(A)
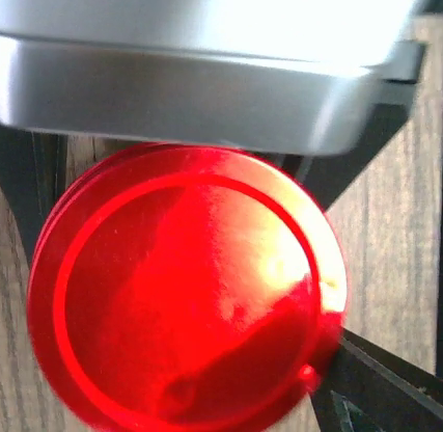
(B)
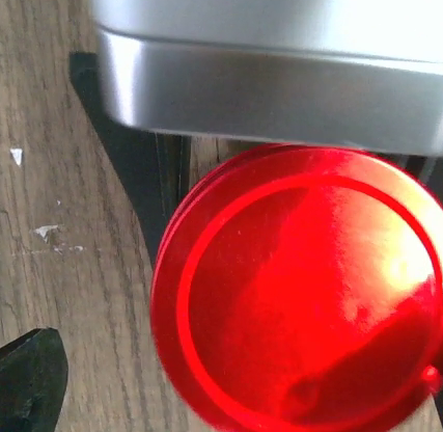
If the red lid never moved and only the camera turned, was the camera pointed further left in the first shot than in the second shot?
no
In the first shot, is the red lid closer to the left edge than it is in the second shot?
yes
